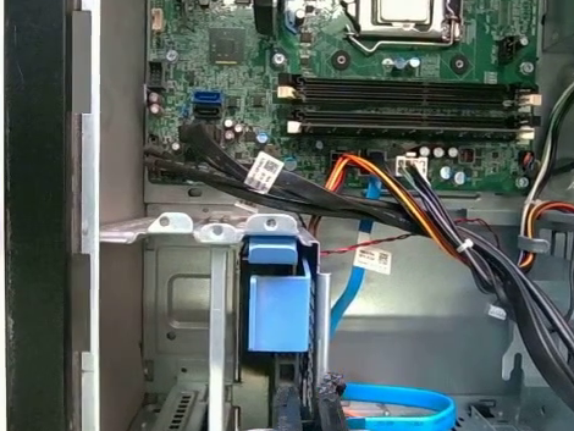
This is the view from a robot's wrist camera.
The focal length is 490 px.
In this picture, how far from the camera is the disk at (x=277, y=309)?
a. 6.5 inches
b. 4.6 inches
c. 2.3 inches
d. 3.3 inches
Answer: a. 6.5 inches
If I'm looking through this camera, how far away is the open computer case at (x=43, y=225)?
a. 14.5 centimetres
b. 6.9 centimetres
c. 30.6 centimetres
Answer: a. 14.5 centimetres
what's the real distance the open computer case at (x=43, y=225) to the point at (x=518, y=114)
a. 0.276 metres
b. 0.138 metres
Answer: a. 0.276 metres
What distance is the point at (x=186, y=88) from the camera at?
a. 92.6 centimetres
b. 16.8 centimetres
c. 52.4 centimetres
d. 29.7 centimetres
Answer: d. 29.7 centimetres
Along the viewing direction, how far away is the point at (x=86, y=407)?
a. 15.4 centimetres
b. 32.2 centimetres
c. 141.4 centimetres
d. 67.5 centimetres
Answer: a. 15.4 centimetres
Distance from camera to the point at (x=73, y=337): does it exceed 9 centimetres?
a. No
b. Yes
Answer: b. Yes
